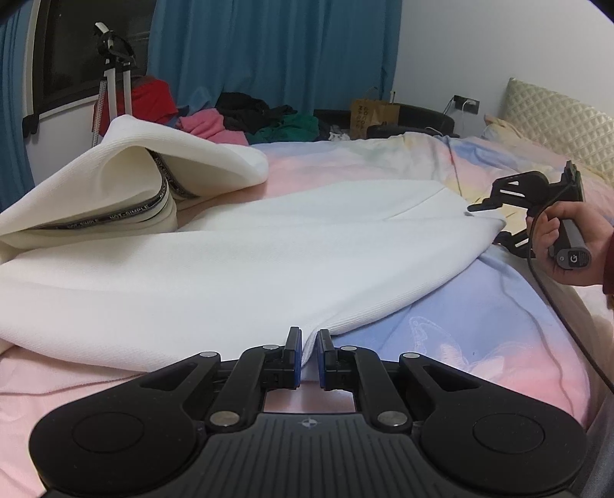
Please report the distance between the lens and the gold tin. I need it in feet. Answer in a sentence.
There isn't a gold tin in this view.
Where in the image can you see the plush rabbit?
I can't find the plush rabbit in this picture.
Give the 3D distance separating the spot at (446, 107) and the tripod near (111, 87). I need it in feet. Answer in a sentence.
The vector from the spot at (446, 107) to the tripod near (111, 87) has a length of 5.9 feet.
